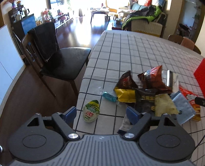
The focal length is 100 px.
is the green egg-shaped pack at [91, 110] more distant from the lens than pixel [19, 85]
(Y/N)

N

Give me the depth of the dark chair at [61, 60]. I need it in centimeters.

76

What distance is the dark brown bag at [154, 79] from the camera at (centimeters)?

19

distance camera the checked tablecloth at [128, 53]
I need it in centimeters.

33

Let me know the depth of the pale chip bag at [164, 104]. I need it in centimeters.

16

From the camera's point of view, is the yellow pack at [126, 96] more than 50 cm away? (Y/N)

N

